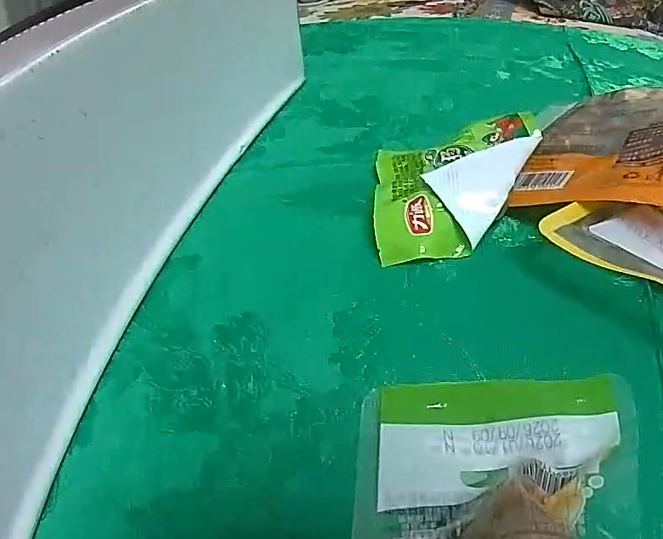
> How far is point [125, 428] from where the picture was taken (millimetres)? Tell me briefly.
From where the picture was taken, point [125, 428] is about 147 mm away.
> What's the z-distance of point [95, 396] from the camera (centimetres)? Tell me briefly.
Point [95, 396] sits 15.9 cm from the camera.
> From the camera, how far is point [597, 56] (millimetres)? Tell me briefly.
The z-distance from the camera to point [597, 56] is 369 mm.
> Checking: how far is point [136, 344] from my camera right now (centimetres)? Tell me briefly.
Point [136, 344] appears at a camera distance of 17.4 cm.
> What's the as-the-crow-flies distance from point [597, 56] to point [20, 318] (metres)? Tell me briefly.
Going straight from point [597, 56] to point [20, 318] covers 0.424 m.
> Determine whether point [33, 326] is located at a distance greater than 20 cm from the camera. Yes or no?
No.
